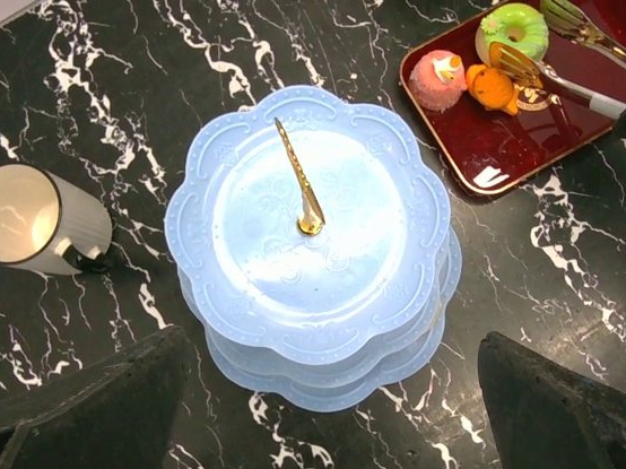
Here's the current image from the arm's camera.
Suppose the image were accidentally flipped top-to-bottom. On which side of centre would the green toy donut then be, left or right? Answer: Right.
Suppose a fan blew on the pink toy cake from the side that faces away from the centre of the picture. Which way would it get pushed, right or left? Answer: Left.
